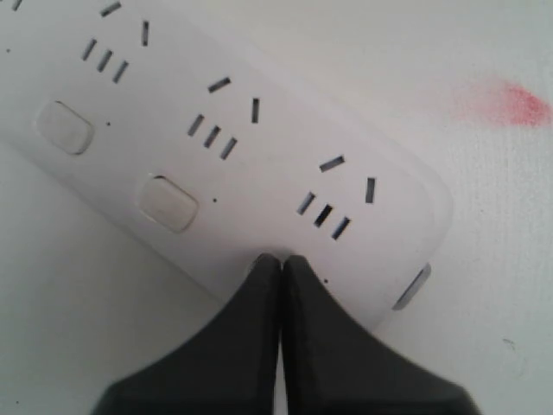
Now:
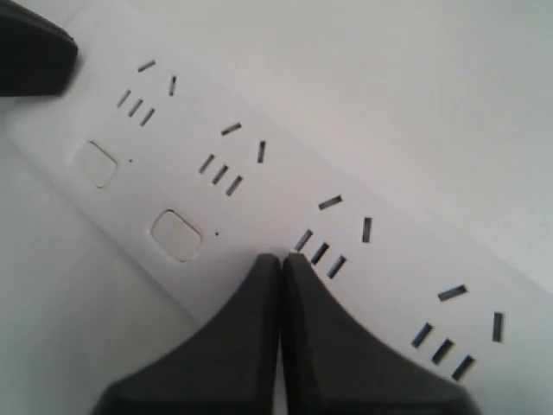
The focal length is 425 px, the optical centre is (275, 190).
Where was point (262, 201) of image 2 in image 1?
[46, 17]
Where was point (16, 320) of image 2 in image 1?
out of view
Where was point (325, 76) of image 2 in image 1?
out of view
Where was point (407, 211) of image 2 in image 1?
[177, 16]
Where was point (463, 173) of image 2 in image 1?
out of view
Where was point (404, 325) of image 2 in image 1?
[176, 121]
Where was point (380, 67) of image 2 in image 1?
out of view
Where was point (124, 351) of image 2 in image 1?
out of view
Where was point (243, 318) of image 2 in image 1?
on the gripper
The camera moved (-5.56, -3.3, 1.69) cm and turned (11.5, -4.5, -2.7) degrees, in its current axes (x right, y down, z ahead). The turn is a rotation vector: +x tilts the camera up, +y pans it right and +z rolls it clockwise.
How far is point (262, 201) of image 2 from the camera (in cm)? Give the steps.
In image 1: (46, 17)
Lens distortion: small
Corrected for the turn = (46, 17) rotated by (-11.5, 4.5, 2.7) degrees = (105, 106)
Disparity in x = 105 - 262 = -157 px
Pixels from centre = 105 - 275 = -170 px
Depth = (focal length * move right - pixels from centre * move ahead) / disparity = (425 * (-5.56) - (-170) * 1.69) / (-157) = (-2363 - (-287.3)) / (-157) = -2075.7 / (-157) = 13.2 cm
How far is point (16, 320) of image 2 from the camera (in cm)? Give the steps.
In image 1: out of view, so can't triangulate
Estimated depth ≈ 16.7 cm
